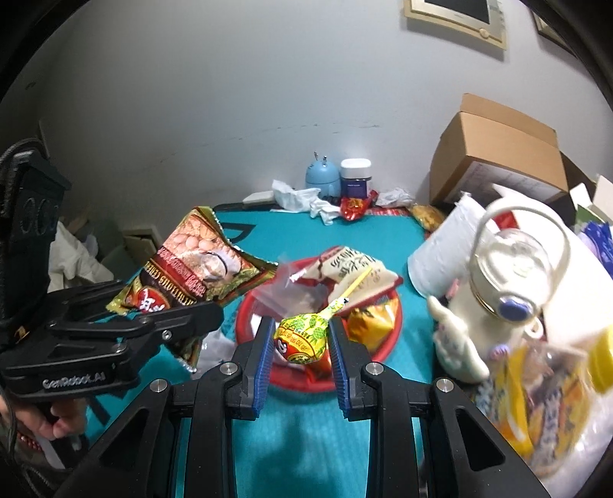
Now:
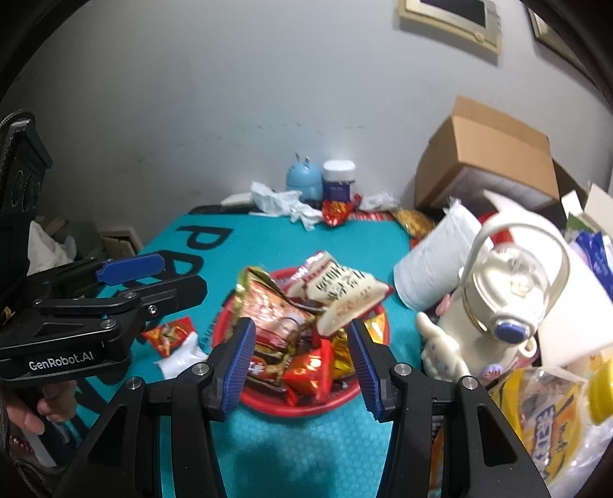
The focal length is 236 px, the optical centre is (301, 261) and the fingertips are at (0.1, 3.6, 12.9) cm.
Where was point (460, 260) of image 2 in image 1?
[469, 247]
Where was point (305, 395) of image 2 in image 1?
[323, 373]
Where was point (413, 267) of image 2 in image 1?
[426, 256]
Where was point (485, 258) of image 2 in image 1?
[489, 242]
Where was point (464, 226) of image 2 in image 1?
[472, 216]
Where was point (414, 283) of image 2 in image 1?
[427, 271]
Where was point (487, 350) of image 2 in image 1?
[493, 330]
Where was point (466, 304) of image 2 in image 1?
[473, 287]
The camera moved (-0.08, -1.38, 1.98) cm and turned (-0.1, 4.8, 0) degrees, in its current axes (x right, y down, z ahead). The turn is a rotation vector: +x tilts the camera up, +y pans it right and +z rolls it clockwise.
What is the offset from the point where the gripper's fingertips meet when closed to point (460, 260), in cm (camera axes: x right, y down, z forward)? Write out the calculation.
Same point in image 1: (469, 247)
Lens distortion: too large to triangulate
Depth: about 21.2 cm
Right of the camera: about 17.0 cm
Down from the camera: about -0.1 cm
From the fingertips = (right, down, depth) - fingertips = (17.0, -0.1, 21.2) - (0.1, 3.6, 12.9) = (16.9, -3.7, 8.3) cm
Between the fingers? no
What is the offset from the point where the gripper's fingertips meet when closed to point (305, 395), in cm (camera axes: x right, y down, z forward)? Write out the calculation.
Same point in image 1: (323, 373)
Lens distortion: too large to triangulate
Depth: about 17.7 cm
Right of the camera: about 0.3 cm
Down from the camera: about 11.4 cm
From the fingertips = (right, down, depth) - fingertips = (0.3, 11.4, 17.7) - (0.1, 3.6, 12.9) = (0.2, 7.8, 4.8) cm
Between the fingers? no
